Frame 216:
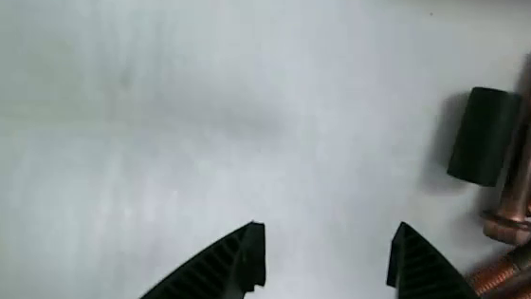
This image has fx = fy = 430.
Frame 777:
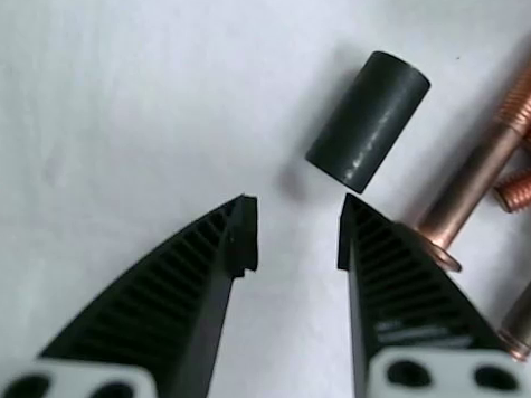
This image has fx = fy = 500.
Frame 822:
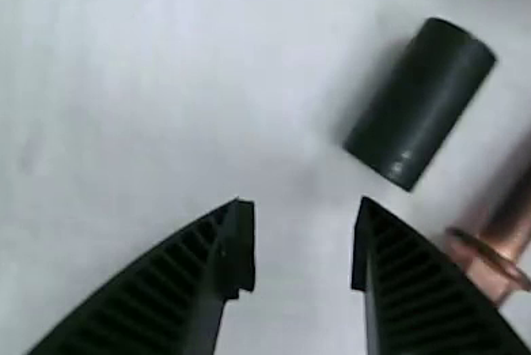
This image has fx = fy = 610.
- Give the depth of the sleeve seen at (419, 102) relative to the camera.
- It's roughly 5 inches from the lens.
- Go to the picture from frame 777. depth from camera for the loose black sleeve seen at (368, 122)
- 5 inches from the camera.
